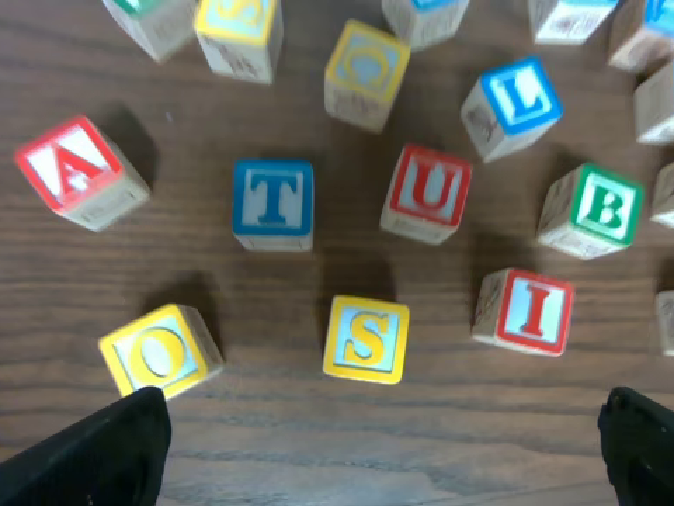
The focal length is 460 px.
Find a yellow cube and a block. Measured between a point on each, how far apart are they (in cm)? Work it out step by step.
Yellow cube: pixel (160, 352), depth: about 16.3 cm
Block: pixel (369, 322), depth: about 17.5 cm
Offset across the image: about 7.6 cm
Depth offset = 17.5 - 16.3 = 1.2 cm
Total distance = sqrt(offset across the image^2 + depth offset^2) = sqrt(7.6^2 + 1.2^2) = 7.7 cm
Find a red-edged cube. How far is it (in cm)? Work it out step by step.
Pixel: (525, 301)
Opposite edges: (516, 350), (532, 274)
Size in the image = sqrt((532 - 516)^2 + (350 - 274)^2) = 78 px
Actual size: about 3.2 cm
Depth = focal length * actual size / size in the image = 460 * 3.2 / 78 = 18.9 cm
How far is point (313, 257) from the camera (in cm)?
20.7
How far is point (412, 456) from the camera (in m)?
0.20
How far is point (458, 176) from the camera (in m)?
0.19
